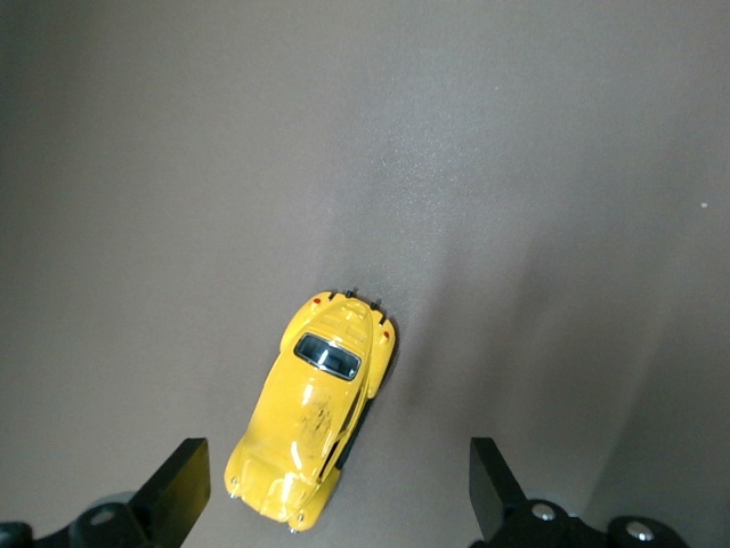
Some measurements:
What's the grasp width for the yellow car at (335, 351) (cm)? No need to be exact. 4 cm.
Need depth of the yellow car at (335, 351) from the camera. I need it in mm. 178 mm.
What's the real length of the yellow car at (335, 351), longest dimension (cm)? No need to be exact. 10 cm.
